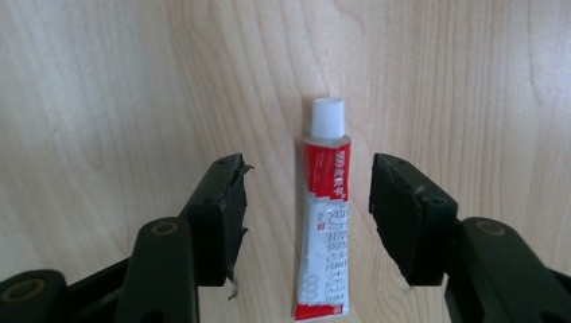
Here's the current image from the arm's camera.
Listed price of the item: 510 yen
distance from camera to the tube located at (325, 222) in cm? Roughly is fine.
14 cm
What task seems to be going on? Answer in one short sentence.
The gripper seems to be about to pick up a small red and white tube.
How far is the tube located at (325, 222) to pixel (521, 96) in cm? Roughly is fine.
12 cm
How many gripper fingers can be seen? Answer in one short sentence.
There are two gripper fingers.
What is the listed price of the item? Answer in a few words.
510 yen
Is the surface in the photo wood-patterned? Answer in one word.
Yes
